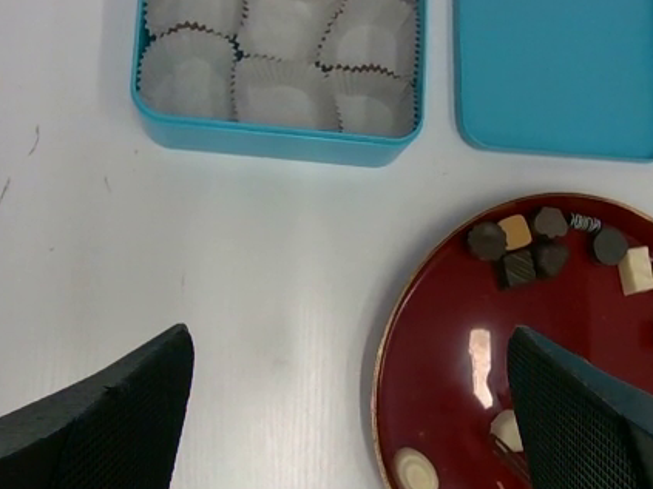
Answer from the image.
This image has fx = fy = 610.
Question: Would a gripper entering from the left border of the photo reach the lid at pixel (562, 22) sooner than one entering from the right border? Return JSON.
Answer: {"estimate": "no"}

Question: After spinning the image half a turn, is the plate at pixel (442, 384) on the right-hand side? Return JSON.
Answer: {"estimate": "no"}

